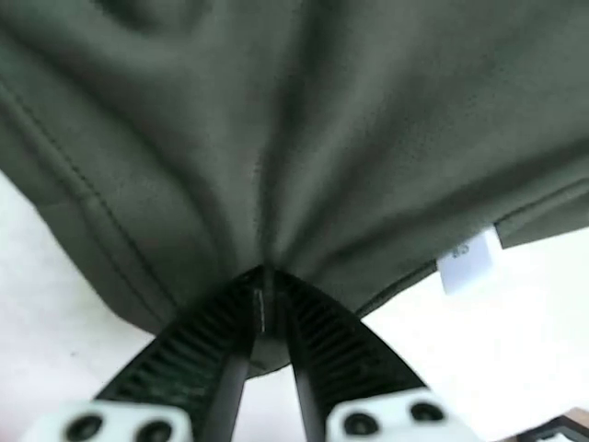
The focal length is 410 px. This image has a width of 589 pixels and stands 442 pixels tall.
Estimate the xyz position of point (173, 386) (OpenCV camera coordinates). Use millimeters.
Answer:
(-24, 33, 83)

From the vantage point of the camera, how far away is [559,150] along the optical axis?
11.5 cm

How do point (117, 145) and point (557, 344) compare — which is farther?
point (557, 344)

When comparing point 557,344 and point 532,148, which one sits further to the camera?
point 557,344

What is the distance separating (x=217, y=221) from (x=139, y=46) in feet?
0.159

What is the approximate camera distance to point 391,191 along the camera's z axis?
0.388 ft

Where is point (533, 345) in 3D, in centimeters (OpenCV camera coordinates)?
(8.2, 4.3, 14.3)

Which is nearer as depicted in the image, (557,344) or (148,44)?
(148,44)

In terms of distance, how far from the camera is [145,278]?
4.83 inches

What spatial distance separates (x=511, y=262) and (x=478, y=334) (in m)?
0.029

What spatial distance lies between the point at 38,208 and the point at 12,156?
1.5 centimetres

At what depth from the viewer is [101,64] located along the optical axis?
100 mm

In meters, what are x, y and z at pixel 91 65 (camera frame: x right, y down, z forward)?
(-0.049, -0.037, 0.101)

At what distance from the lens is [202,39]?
0.329ft

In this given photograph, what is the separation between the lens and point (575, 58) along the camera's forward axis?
10.7cm

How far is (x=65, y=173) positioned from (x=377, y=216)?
3.37 inches

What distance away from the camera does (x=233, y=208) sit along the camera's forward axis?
0.118 m

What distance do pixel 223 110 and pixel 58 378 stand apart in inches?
4.26

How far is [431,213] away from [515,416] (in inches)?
3.86

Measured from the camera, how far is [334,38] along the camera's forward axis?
104 millimetres

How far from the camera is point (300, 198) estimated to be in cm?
11.8
